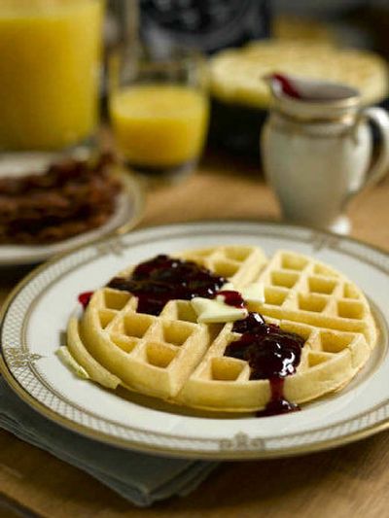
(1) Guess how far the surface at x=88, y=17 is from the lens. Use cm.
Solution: 102.7 centimeters.
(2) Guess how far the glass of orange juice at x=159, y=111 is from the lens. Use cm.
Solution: 102.1 centimeters.
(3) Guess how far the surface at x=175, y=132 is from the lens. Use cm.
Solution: 100.5 centimeters.
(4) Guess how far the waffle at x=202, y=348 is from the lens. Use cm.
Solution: 71.6 centimeters.
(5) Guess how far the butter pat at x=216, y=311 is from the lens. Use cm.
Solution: 72.3 centimeters.
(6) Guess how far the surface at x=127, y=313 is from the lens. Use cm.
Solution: 73.7 centimeters.
